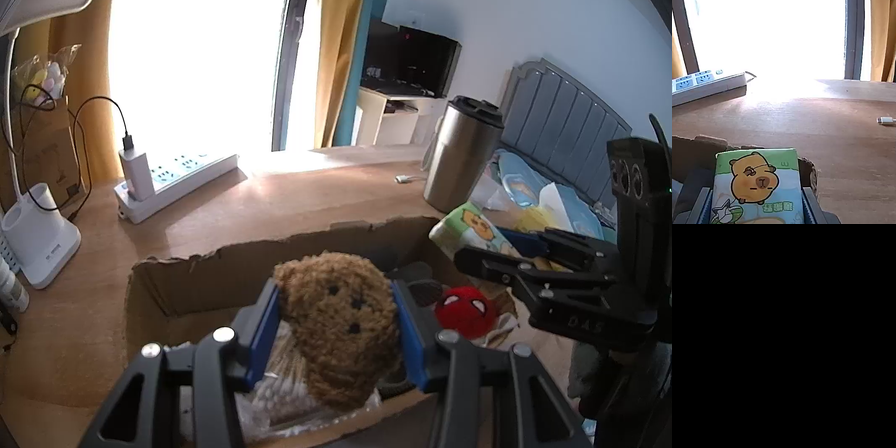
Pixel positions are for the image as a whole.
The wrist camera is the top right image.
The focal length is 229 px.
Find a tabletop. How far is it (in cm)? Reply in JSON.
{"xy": [851, 143], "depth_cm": 27.4}
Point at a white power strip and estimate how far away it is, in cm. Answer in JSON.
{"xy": [700, 89], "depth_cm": 41.0}
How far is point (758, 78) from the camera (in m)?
0.452
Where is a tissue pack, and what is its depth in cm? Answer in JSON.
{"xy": [757, 206], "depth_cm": 10.2}
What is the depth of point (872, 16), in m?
0.672
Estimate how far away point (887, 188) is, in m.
0.212
